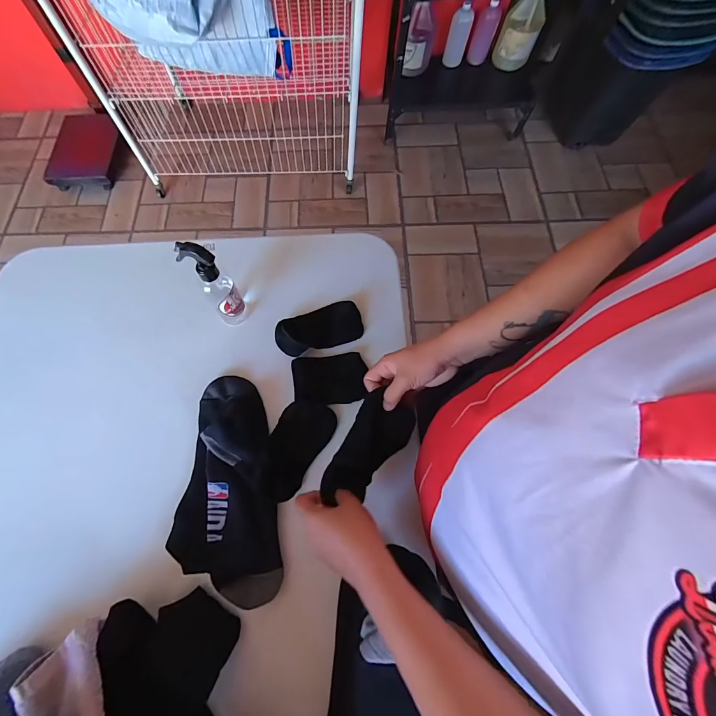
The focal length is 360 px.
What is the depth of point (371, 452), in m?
0.444
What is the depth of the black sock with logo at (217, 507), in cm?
49.2
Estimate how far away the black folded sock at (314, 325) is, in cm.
57.6
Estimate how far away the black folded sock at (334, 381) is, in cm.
55.5
